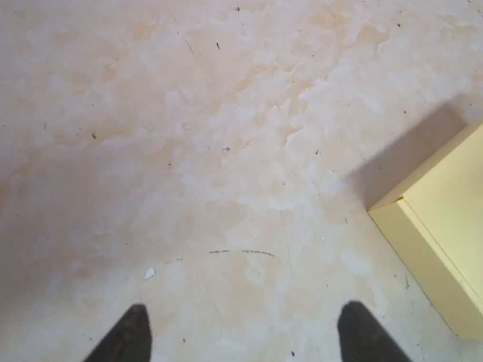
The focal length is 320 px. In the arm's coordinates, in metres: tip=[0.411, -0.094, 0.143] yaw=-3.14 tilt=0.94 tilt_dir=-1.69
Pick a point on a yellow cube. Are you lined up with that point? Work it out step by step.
Yellow cube: pixel (457, 220)
Spot straight below the gripper: (208, 319)
Offset right in the image ≈ 0.168 m
Offset up in the image ≈ 0.057 m
Image right, in the arm's axes = (cos(yaw), sin(yaw)) = (cos(-3.14), sin(-3.14)) = (-1.000, -0.002)
Image up, in the arm's axes = (-sin(yaw), cos(yaw)) = (0.002, -1.000)
Move = offset right × image right + offset up × image up = 0.168 × (-1.000, -0.002) + 0.057 × (0.002, -1.000) = (-0.168, -0.057) m
New position = tip + move = (0.411, -0.094) + (-0.168, -0.057) = (0.243, -0.151) m
Length of the move = √((-0.168)² + (-0.057)²) = 0.177 m
Lined up (within 0.02 m)? 0.177 ≥ 0.02, so no
